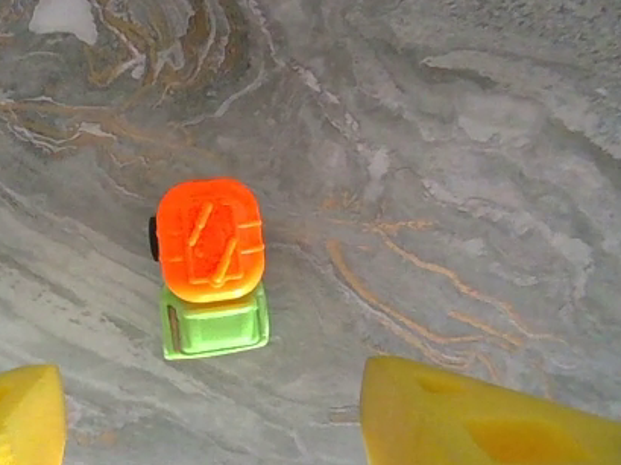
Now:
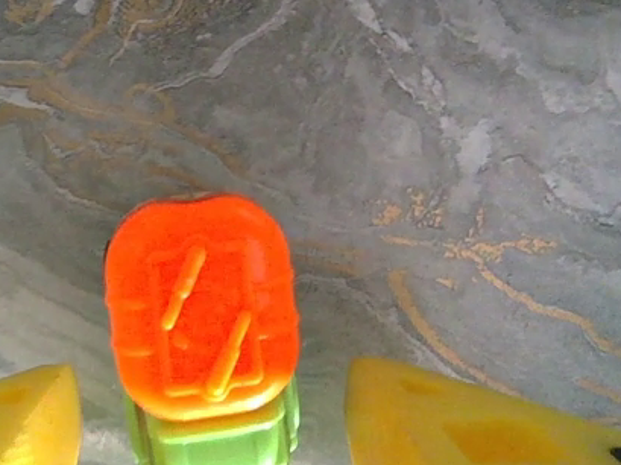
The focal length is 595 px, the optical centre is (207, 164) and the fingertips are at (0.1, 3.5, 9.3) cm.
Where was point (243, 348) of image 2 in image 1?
[232, 257]
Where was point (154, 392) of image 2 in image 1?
[183, 282]
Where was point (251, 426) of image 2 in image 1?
[237, 309]
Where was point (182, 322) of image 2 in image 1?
[200, 242]
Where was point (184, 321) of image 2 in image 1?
[201, 241]
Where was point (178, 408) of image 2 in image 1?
[196, 292]
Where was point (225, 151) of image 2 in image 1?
[223, 163]
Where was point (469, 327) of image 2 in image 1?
[379, 276]
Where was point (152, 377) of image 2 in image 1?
[182, 273]
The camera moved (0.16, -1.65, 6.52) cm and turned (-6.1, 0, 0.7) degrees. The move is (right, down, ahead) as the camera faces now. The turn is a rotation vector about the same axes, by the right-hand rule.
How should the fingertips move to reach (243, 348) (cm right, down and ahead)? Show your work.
In image 1: (232, 257)
Lens distortion: small
Corrected for the turn = (232, 257) rotated by (6.1, 0, -0.7) degrees = (232, 193)
Parallax in y = 193 − 348 = -155 px
Pixels from centre = 193 − 164 = 29 px
Depth = (focal length × move down − pixels from centre × move ahead) ÷ parallax = (595 × (-1.65) − 29 × 6.52) ÷ (-155) = (-981.75 − 189.08) ÷ (-155) = -1170.83 ÷ (-155) = 7.6 cm
Right of the camera = (x − centre x) × depth ÷ focal length = (243 − 207) × 7.6 ÷ 595 = 0.5 cm
Down from the camera = (y − centre y) × depth ÷ focal length = (348 − 164) × 7.6 ÷ 595 = 2.4 cm
From the fingertips = (right, down, depth) − fingertips = (0.5, 2.4, 7.6) − (0.1, 3.5, 9.3) = (0.4, -1.1, -1.7) cm
Between the fingers? no
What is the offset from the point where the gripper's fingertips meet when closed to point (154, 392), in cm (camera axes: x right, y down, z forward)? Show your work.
In image 1: (183, 282)
Lens distortion: small
Corrected for the turn = (183, 282) rotated by (6.1, 0, -0.7) degrees = (184, 218)
Parallax in y = 218 − 392 = -174 px
Pixels from centre = 218 − 164 = 54 px
Depth = (focal length × move down − pixels from centre × move ahead) ÷ parallax = (595 × (-1.65) − 54 × 6.52) ÷ (-174) = (-981.75 − 352.08) ÷ (-174) = -1333.83 ÷ (-174) = 7.7 cm
Right of the camera = (x − centre x) × depth ÷ focal length = (154 − 207) × 7.7 ÷ 595 = -0.7 cm
Down from the camera = (y − centre y) × depth ÷ focal length = (392 − 164) × 7.7 ÷ 595 = 3.0 cm
From the fingertips = (right, down, depth) − fingertips = (-0.7, 3.0, 7.7) − (0.1, 3.5, 9.3) = (-0.8, -0.5, -1.6) cm
Between the fingers? maybe
